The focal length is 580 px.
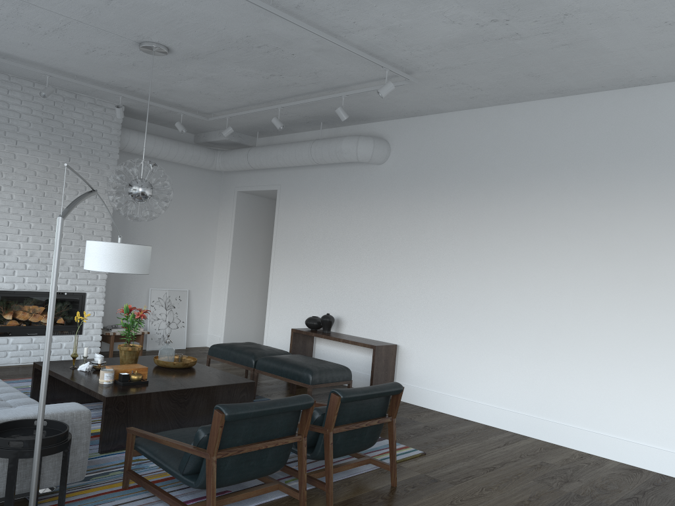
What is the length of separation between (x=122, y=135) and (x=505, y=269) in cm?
502

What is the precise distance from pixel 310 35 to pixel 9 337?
4777 mm

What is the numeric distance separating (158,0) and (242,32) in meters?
0.70

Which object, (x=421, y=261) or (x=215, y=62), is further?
(x=421, y=261)

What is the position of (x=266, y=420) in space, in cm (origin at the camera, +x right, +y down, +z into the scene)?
(-38, 91, 318)

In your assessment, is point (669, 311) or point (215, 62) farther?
point (215, 62)

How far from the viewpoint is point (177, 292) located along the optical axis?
8692mm

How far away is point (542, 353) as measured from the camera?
5477mm

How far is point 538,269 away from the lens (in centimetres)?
557

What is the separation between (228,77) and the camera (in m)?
5.85

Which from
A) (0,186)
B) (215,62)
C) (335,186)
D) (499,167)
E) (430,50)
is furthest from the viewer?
(335,186)

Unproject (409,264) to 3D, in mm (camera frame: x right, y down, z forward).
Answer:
(809, 130, 6609)

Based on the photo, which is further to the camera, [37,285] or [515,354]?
[37,285]

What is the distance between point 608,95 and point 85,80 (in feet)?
17.5

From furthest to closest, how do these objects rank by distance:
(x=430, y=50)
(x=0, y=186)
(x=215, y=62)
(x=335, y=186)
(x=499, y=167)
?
(x=335, y=186), (x=0, y=186), (x=499, y=167), (x=215, y=62), (x=430, y=50)

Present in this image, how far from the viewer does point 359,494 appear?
12.3ft

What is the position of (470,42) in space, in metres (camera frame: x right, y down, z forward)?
(1.01, -1.60, 4.45)

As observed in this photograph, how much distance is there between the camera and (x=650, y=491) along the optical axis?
4.27 m

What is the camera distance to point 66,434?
2.81 meters

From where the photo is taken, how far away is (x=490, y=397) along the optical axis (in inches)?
228

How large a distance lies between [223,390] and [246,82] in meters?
3.10

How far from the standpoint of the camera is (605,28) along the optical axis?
401cm

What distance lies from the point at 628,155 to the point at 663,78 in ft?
2.19
